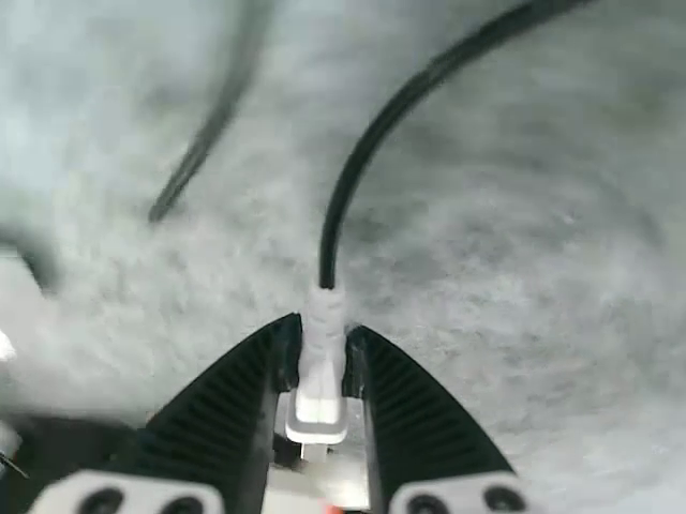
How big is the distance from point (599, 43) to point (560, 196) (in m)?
0.033

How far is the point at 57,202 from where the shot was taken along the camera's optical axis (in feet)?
0.386

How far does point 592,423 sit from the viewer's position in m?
0.189

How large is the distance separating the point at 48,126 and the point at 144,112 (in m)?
0.022

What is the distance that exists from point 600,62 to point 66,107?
9.7 cm

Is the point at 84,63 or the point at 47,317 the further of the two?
the point at 47,317

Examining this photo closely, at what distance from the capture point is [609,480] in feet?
0.785

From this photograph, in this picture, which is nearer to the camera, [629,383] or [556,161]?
[556,161]

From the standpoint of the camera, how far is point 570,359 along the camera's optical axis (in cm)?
15.2

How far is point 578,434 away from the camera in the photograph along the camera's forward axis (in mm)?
198

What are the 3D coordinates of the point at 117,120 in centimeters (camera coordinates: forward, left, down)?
(9.6, 4.6, -2.7)

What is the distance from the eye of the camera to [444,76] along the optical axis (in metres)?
0.082

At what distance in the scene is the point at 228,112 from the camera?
0.092 meters

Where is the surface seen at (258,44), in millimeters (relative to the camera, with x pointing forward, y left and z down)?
(81, 16, -35)

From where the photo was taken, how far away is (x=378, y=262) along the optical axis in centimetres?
12.3

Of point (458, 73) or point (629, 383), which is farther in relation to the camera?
point (629, 383)

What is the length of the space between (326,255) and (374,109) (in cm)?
4.3
